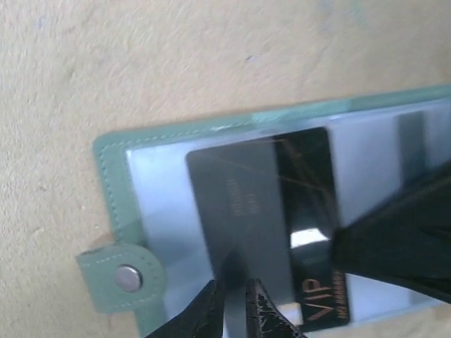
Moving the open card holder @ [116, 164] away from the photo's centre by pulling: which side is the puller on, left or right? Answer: left
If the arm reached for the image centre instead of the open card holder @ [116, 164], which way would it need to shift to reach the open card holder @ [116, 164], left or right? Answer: left
